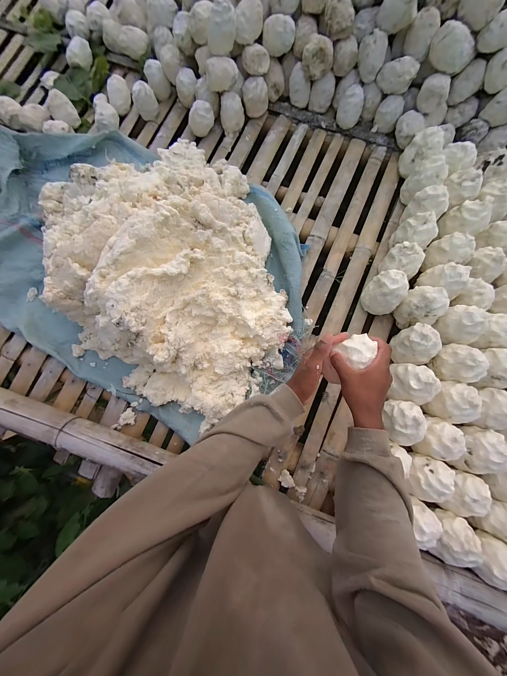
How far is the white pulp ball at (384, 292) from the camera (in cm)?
57.9
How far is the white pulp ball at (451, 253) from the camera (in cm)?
58.9
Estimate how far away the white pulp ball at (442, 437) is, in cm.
50.1
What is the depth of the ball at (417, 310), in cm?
56.3
